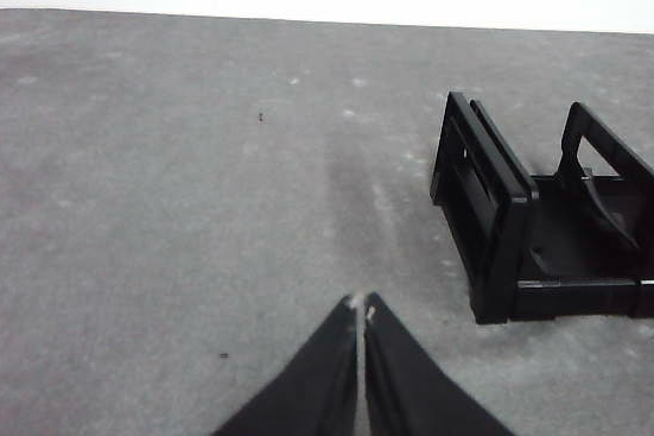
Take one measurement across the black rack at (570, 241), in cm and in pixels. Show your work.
Physical size ≈ 12.9 cm
Edges: (581, 103), (581, 314)
Size in the image = 314 − 103 = 211 px
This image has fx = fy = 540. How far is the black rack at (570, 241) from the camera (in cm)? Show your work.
Distance = focal length × physical size ÷ size in the image = 540 × 12.9 ÷ 211 = 33.0 cm
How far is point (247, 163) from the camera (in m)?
0.399
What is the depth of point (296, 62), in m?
0.580
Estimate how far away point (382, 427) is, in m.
0.094
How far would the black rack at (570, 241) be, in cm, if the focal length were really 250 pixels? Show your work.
Distance = focal length × physical size ÷ size in the image = 250 × 12.9 ÷ 211 = 15.3 cm
